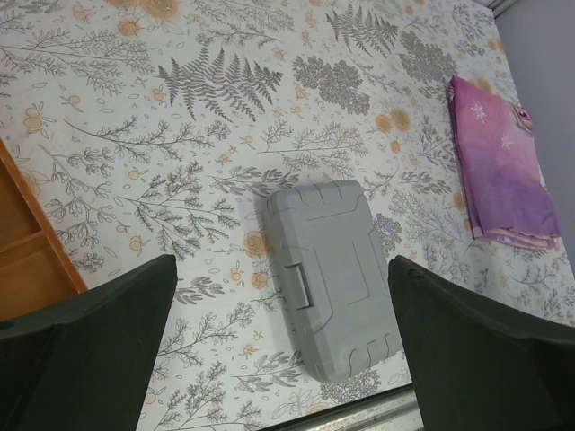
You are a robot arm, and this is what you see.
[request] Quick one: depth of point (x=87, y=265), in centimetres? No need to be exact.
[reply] About 30cm.
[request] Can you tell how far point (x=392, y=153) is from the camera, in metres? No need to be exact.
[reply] About 0.51m.
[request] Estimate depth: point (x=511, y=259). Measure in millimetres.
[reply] About 581mm.
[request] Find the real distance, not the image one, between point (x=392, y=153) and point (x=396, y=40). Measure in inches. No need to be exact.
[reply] About 9in.
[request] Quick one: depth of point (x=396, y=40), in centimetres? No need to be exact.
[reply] About 59cm.
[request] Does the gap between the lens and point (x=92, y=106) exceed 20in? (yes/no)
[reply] No.
